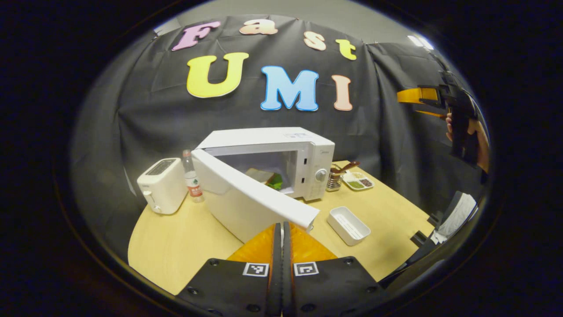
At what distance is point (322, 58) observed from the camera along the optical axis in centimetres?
68.8

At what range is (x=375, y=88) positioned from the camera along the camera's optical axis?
0.835 metres

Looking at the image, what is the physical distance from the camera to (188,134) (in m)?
0.608

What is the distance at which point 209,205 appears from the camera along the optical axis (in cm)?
36.1

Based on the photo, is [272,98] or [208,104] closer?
[208,104]

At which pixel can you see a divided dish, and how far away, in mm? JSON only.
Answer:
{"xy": [358, 181], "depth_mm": 671}

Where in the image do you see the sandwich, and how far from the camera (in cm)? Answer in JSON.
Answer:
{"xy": [268, 177], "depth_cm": 55.2}

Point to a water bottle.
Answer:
[191, 177]

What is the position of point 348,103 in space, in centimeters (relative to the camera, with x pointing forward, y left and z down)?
(86.2, -48.5, -47.2)

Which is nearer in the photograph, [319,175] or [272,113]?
[319,175]

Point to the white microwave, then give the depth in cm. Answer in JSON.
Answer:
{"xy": [281, 149], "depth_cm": 42.8}

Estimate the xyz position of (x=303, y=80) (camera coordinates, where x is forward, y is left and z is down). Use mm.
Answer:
(714, -132, -553)

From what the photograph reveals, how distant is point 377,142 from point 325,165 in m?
0.827

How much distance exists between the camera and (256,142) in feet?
1.333

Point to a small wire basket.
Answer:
(337, 178)

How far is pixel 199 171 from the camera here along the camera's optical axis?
285 mm

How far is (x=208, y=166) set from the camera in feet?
0.784

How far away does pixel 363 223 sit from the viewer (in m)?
0.355

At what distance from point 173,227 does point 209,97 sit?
0.687 m

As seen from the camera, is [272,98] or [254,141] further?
[272,98]

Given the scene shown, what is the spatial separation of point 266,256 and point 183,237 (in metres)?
0.420

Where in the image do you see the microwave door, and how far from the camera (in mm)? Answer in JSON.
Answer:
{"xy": [246, 200], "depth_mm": 179}

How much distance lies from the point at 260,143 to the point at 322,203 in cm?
36.8
